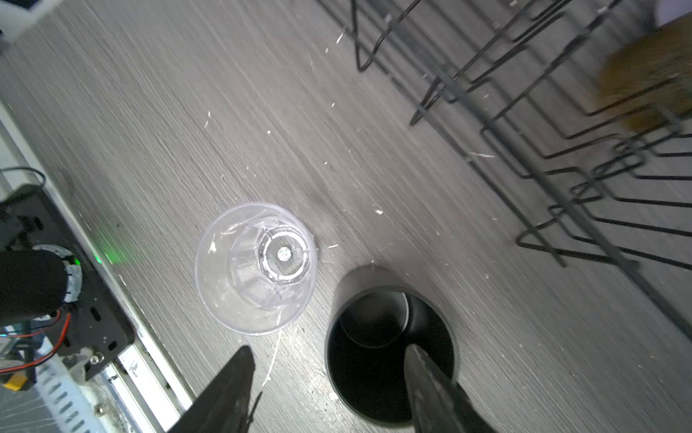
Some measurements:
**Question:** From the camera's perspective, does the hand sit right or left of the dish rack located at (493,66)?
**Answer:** left

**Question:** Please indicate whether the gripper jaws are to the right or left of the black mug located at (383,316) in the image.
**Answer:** left

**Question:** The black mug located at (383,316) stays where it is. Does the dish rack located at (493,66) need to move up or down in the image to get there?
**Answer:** down

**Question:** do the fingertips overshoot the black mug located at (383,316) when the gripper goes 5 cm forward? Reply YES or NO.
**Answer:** NO

